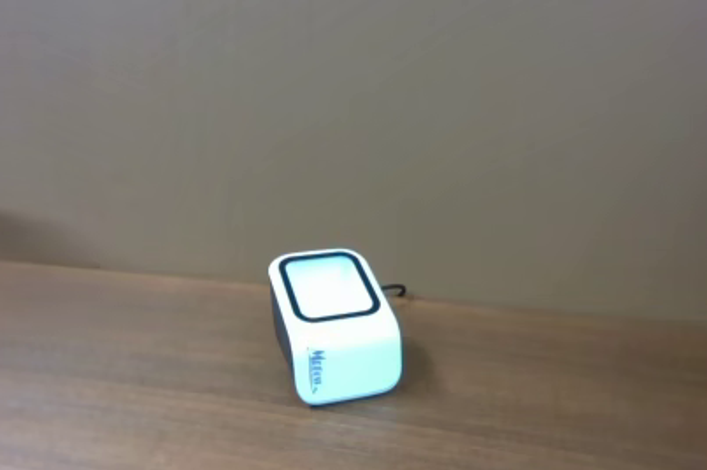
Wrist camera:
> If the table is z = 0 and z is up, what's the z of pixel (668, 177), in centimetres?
It's 14.9 cm up.
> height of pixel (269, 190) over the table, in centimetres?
It's 11.2 cm up.
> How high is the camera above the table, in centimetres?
It's 26.0 cm up.
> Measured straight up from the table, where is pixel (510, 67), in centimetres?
It's 24.1 cm up.
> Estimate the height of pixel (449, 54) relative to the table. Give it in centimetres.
Its height is 25.1 cm.
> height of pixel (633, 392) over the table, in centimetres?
It's 0.0 cm up.
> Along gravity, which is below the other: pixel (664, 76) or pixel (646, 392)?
Pixel (646, 392) is lower.
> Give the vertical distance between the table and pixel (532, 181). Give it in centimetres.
It's 13.8 cm up.
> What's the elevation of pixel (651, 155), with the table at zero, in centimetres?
It's 16.8 cm up.
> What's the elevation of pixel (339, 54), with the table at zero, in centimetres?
Its height is 25.0 cm.
